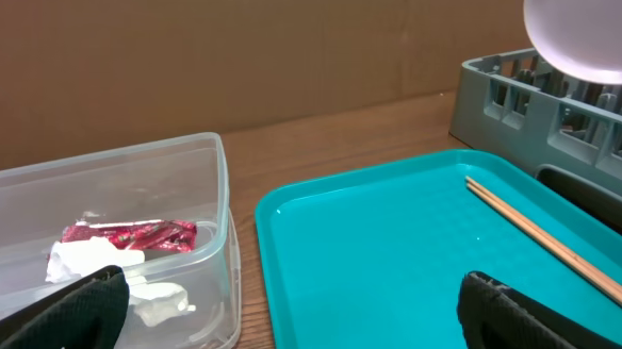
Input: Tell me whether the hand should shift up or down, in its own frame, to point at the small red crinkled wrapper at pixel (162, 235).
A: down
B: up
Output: A
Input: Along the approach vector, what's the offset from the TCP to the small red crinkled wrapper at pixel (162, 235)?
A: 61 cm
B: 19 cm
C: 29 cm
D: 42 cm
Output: B
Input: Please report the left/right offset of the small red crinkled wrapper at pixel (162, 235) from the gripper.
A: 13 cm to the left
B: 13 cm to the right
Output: A
